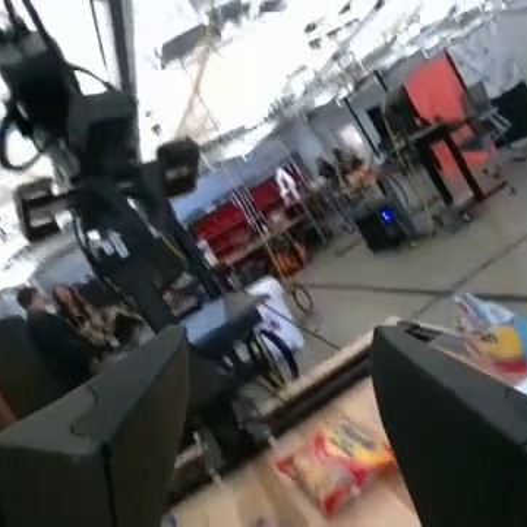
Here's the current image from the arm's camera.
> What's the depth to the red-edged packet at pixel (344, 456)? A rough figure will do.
Close to 58 centimeters.
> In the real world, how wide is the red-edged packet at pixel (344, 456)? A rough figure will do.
11 centimeters wide.
